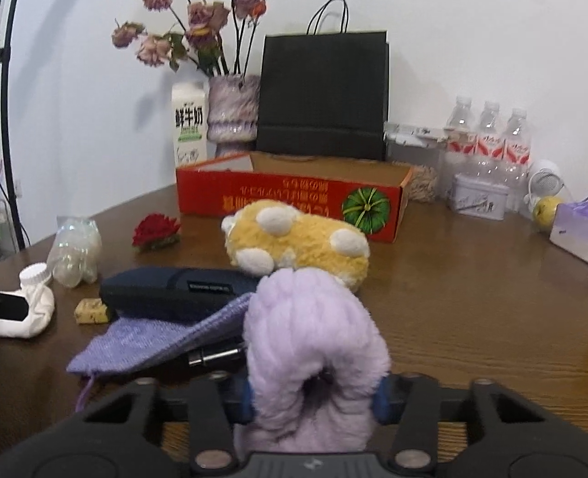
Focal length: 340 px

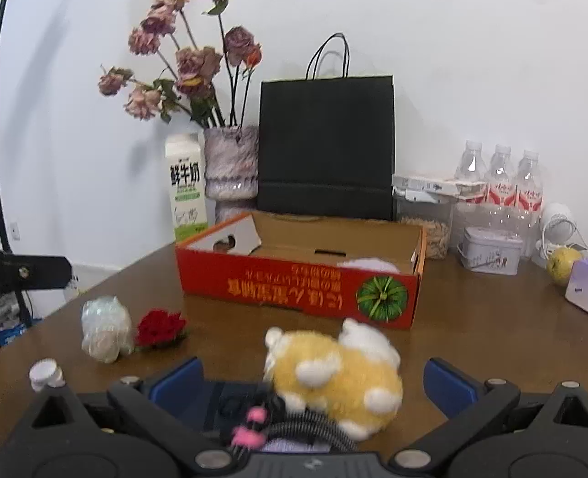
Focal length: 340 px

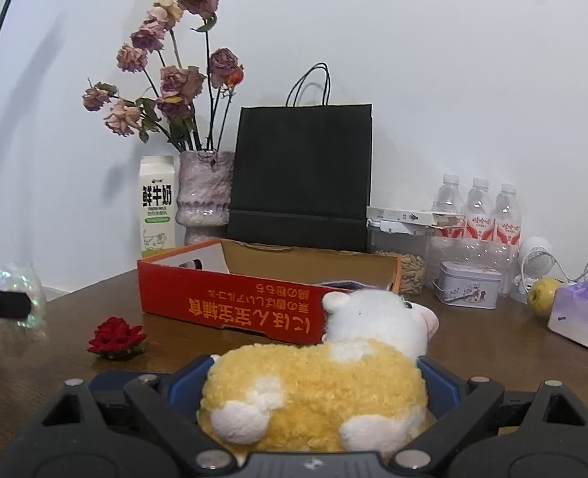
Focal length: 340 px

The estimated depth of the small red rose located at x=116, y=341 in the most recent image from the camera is 29cm.
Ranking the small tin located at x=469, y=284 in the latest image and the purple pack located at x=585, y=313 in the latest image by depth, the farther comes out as the small tin.
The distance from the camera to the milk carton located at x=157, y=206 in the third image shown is 62cm.
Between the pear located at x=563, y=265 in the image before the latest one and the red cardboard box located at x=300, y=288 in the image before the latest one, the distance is 44cm.
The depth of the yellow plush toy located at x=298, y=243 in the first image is 21cm.
